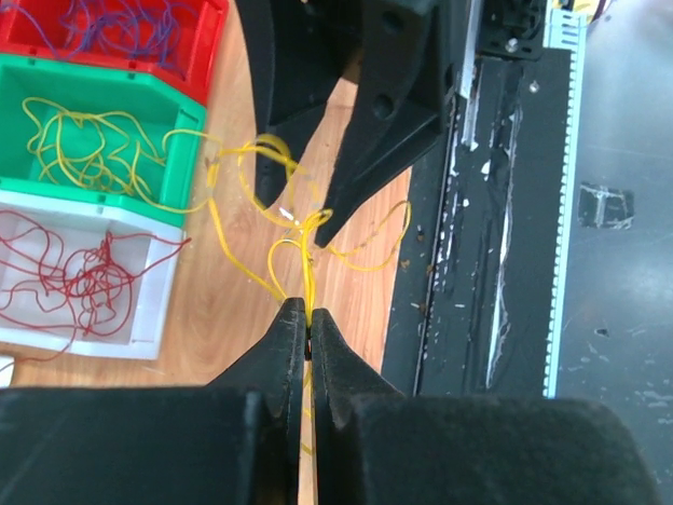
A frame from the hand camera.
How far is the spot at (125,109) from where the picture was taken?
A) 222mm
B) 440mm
B
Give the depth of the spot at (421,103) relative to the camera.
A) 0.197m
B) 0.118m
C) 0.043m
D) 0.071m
A
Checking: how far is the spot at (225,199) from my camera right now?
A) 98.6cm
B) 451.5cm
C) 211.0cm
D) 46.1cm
D
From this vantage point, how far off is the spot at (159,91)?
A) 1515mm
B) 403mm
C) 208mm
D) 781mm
B
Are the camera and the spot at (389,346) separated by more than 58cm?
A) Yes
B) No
B
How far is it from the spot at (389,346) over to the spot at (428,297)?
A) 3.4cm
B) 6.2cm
B
